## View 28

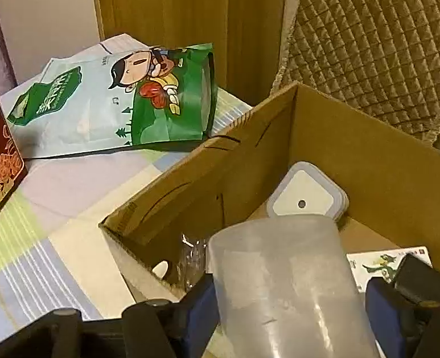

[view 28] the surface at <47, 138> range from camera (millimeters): 490
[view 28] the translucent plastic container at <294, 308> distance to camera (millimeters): 126
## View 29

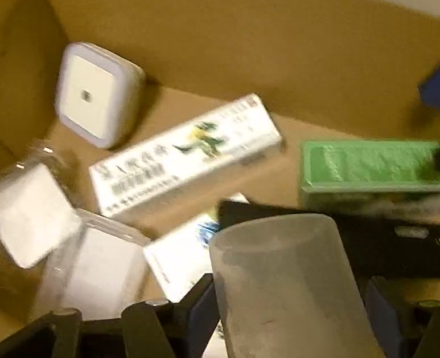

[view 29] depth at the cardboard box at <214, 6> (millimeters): 232
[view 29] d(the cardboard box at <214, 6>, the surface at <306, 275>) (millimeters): 167
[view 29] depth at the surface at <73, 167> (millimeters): 313
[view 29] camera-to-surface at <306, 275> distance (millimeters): 133
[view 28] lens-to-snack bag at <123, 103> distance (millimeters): 473
